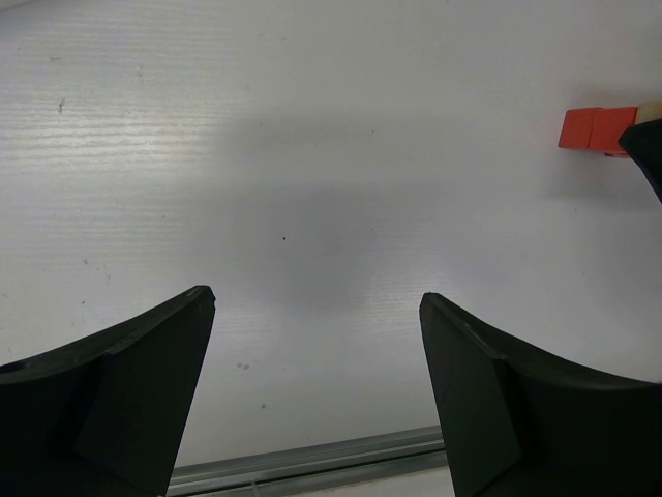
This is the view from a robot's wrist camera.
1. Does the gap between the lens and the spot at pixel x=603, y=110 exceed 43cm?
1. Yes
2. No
2
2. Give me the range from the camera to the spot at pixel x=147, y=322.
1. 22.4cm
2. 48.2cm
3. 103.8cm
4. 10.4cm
4
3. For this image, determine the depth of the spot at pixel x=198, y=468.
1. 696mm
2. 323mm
2
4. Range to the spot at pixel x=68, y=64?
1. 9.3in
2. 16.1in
1
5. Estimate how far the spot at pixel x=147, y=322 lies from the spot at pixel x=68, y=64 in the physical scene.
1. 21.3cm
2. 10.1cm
1
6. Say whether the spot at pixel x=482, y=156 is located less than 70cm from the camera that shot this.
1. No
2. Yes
2
